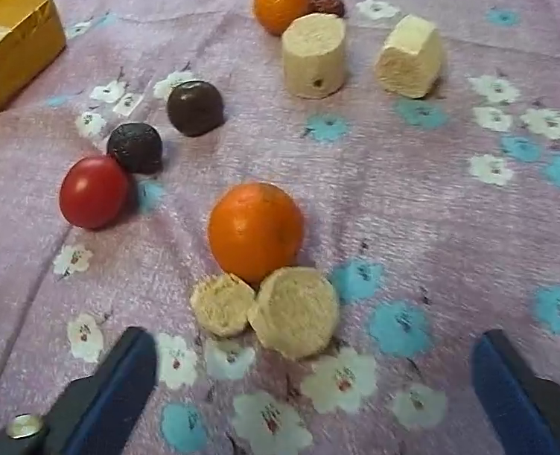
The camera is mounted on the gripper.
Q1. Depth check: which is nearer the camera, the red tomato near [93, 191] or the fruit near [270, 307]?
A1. The closer one is the fruit.

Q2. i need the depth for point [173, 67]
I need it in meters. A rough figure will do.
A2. About 0.25 m from the camera.

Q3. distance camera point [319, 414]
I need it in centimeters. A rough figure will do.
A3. Approximately 14 cm.

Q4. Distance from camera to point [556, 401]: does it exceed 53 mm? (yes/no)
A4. Yes

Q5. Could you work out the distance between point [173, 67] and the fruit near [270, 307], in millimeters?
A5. It comes to 170 mm.

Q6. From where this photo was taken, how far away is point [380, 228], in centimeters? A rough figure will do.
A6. Approximately 18 cm.

